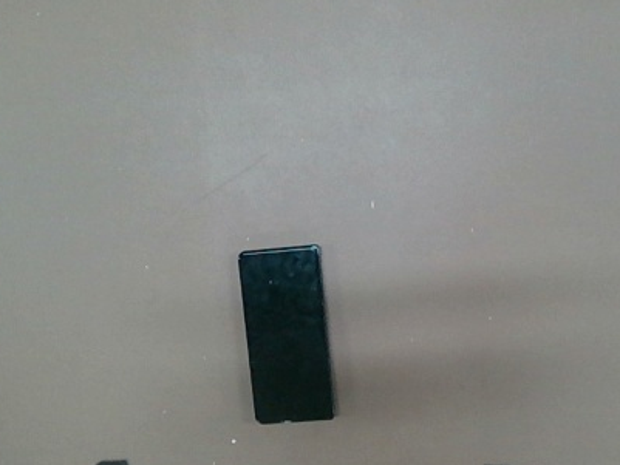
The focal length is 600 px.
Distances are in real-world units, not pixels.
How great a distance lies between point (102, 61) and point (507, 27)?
34.8 cm

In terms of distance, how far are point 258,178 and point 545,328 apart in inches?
11.27

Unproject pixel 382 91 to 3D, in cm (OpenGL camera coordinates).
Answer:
(6.3, 12.0, -51.6)

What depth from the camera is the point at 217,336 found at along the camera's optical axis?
54.4cm

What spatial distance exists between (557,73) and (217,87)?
0.29 m

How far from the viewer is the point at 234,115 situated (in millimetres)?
529

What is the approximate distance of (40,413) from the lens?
561mm

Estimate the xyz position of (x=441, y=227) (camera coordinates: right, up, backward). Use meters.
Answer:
(0.116, 0.004, -0.520)

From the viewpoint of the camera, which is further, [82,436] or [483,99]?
[82,436]

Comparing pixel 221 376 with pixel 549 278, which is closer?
pixel 549 278

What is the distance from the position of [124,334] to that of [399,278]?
0.832 ft

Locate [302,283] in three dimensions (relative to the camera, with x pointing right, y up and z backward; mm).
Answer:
(-6, -45, -524)

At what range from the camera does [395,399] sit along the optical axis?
0.53 meters

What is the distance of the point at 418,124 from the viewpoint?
51.5cm

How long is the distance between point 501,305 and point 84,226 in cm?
37.8

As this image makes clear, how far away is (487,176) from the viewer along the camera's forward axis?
1.683 feet

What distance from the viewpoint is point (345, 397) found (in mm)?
538

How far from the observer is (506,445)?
20.74 inches

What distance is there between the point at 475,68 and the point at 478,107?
0.03m

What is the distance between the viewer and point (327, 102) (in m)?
0.52
